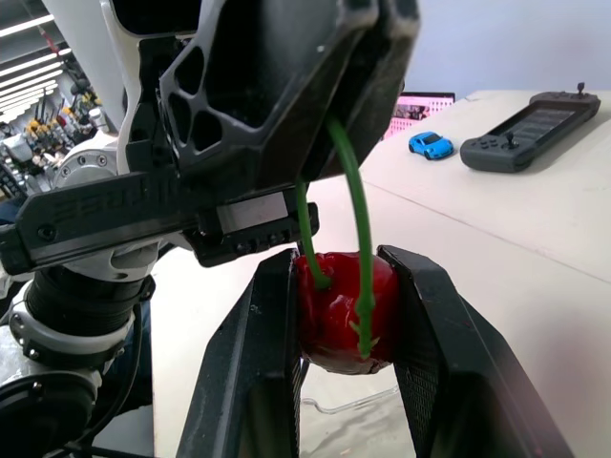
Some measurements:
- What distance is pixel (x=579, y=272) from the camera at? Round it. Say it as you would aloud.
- thirty-one centimetres
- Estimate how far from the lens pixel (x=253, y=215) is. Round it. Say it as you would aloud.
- eleven centimetres
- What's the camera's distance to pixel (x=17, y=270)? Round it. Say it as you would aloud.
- nine centimetres
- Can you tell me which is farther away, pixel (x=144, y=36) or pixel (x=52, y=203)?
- pixel (x=144, y=36)
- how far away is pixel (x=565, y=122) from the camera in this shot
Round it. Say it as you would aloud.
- forty-eight centimetres
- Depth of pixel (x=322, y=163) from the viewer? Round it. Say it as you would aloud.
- seven centimetres
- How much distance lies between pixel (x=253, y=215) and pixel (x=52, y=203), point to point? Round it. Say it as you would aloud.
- five centimetres
